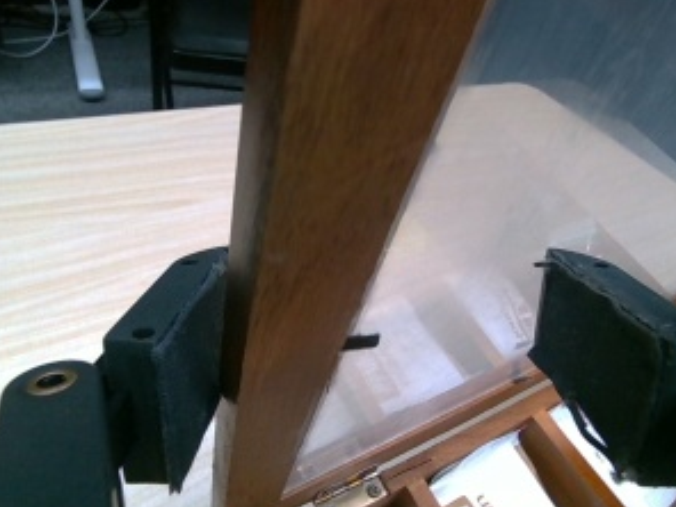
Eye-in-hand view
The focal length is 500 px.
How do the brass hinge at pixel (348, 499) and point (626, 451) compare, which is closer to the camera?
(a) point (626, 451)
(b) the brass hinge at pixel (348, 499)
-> a
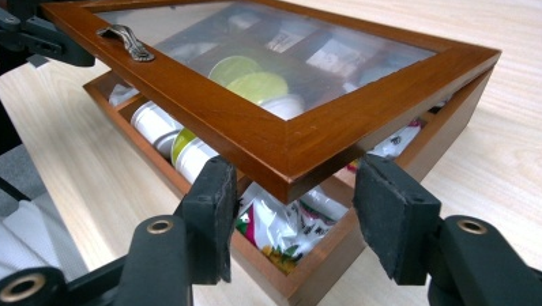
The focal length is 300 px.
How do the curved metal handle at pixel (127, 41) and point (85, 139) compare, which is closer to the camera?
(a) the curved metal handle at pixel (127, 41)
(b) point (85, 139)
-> a
